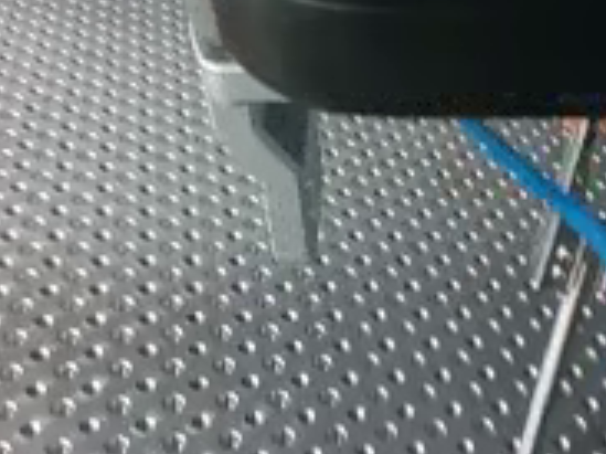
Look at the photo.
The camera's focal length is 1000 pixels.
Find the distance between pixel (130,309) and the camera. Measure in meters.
0.439 m.
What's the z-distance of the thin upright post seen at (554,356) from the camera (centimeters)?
31.9 cm.
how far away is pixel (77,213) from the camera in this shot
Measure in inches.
19.4 in.
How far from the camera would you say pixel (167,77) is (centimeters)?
61.9 cm.
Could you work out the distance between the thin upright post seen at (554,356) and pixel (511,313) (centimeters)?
13.9 cm.
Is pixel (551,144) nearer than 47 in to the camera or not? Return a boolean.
True
